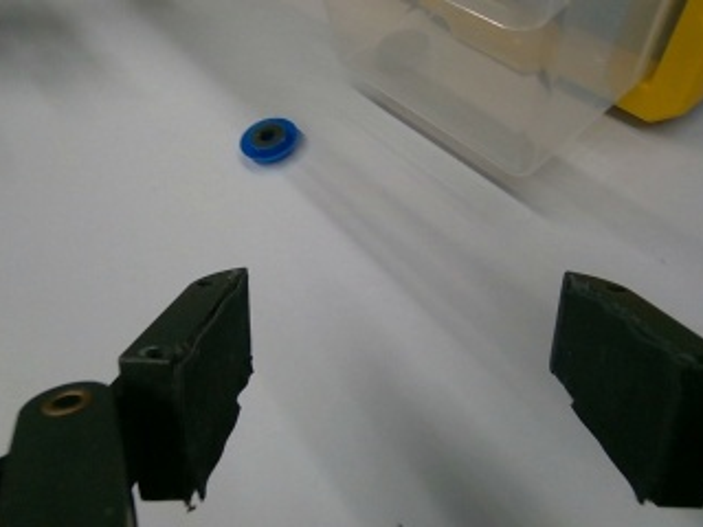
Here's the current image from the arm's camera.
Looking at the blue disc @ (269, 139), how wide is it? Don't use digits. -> three centimetres
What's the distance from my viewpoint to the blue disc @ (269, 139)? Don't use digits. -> twenty-four centimetres
